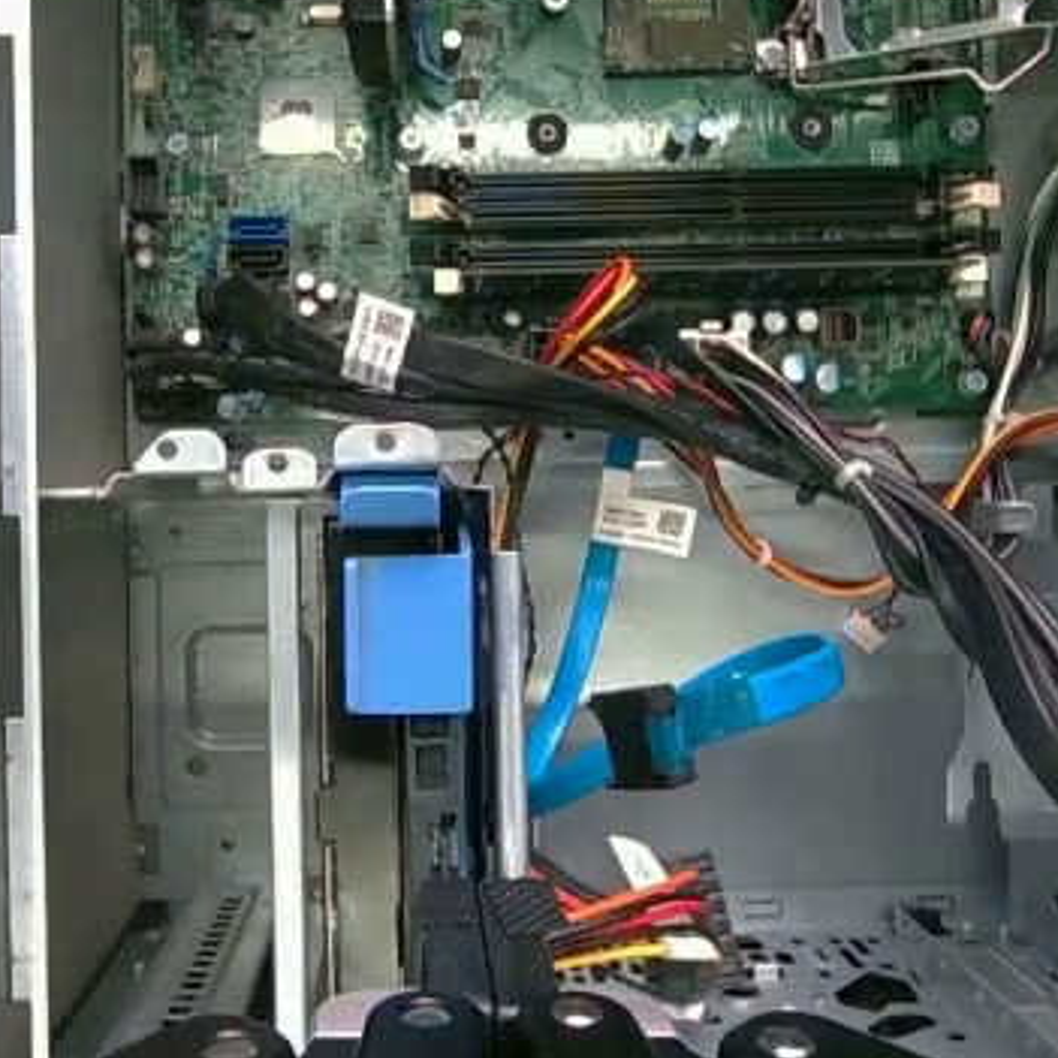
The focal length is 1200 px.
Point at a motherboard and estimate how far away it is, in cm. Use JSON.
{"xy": [501, 16], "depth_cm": 34.2}
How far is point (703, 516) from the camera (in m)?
0.353
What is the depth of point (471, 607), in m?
0.200
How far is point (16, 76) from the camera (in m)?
0.190
